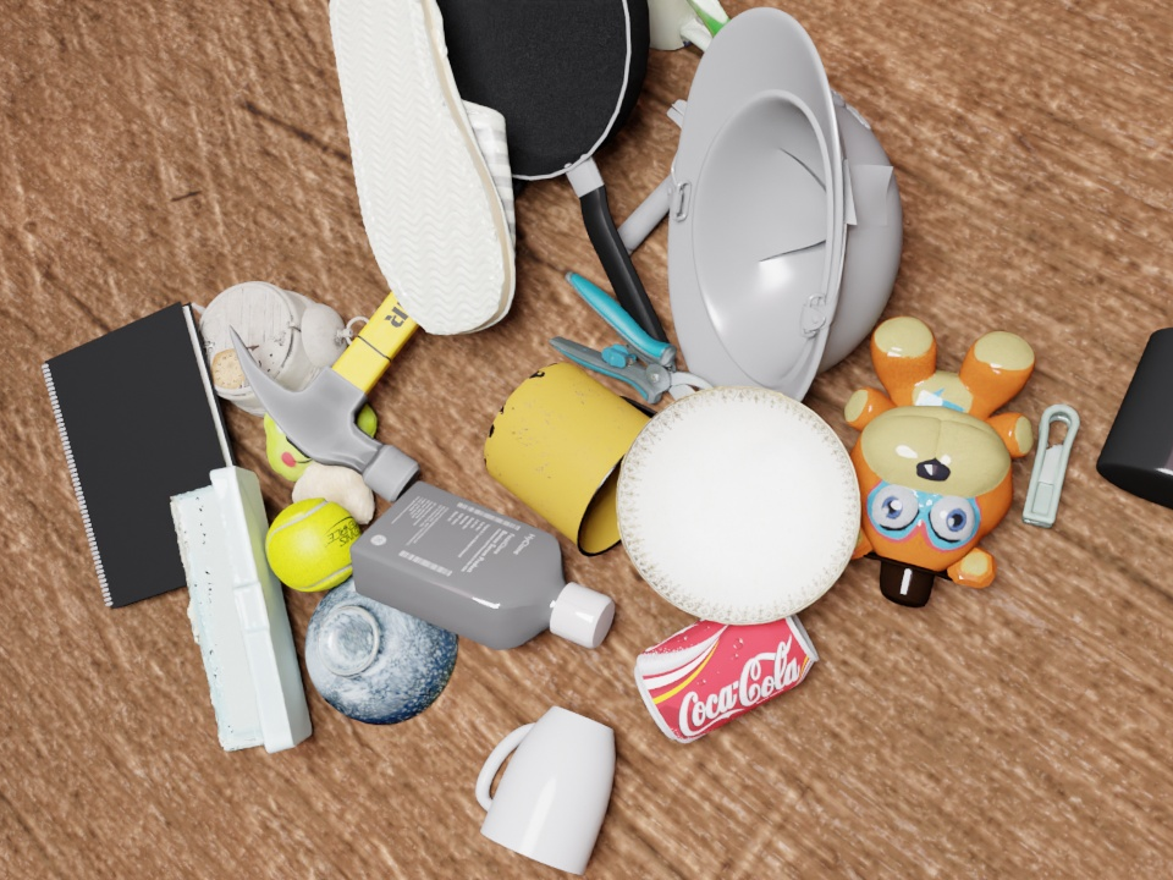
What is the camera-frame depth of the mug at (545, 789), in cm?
73.6
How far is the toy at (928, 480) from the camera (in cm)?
69.0
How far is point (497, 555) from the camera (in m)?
0.738
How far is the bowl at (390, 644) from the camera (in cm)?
79.3
